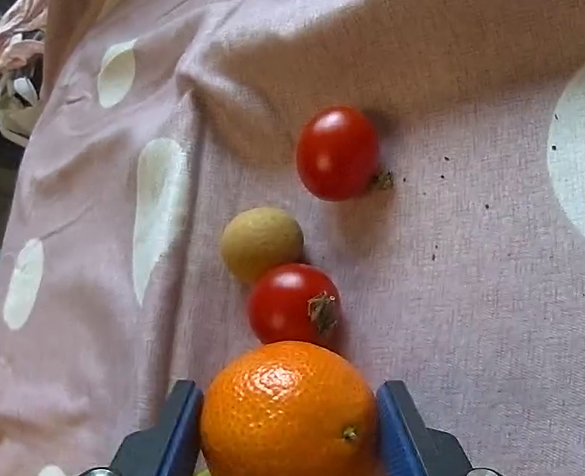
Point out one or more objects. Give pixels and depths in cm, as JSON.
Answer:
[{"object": "dimpled round orange", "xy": [290, 427], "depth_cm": 9.4}, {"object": "pink dotted cloth", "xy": [559, 359], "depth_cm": 9.7}, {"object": "red cherry tomato", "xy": [294, 304], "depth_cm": 12.9}]

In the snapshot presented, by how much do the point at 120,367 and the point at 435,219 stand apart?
0.484 ft

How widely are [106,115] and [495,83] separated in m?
0.266

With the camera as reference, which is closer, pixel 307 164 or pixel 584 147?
pixel 584 147

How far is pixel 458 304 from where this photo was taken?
12.0cm

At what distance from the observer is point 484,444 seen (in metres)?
0.101

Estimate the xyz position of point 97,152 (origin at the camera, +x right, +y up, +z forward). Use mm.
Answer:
(-121, 55, 272)

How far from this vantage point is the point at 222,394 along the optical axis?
10.3cm

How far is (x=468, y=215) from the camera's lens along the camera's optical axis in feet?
0.415

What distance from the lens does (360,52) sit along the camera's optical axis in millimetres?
148

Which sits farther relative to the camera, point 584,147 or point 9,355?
point 9,355

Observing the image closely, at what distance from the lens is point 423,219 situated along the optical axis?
0.444ft

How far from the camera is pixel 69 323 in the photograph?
0.246m

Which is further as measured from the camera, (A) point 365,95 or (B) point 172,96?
(B) point 172,96

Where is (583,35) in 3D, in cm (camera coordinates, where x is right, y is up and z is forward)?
(8.7, 6.3, 11.2)

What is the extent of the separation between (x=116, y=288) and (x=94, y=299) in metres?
0.026

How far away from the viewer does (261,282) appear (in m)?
0.139

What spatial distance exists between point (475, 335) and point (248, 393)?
0.060m
